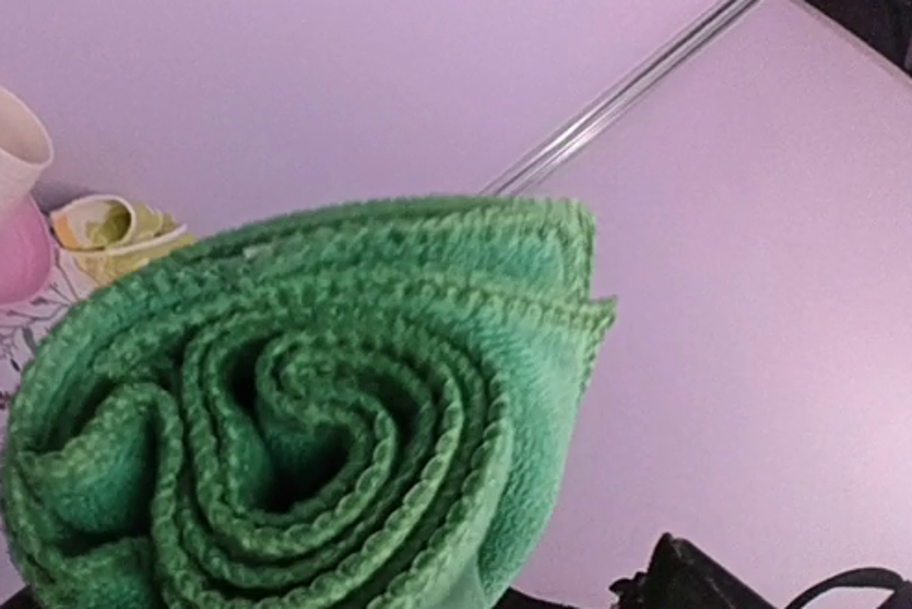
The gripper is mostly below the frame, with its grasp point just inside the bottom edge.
Seen from the wrist camera, the pink saucer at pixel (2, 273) is offset from the fingertips by 29.0 cm left.
The left/right gap between the gripper fingers and the green towel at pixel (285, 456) measures 1.2 cm left.
The approach depth from the fingertips to the pink saucer is about 31.0 cm.
In the tool frame, the up-or-down offset from the tool line to the green towel is 3.7 cm up.
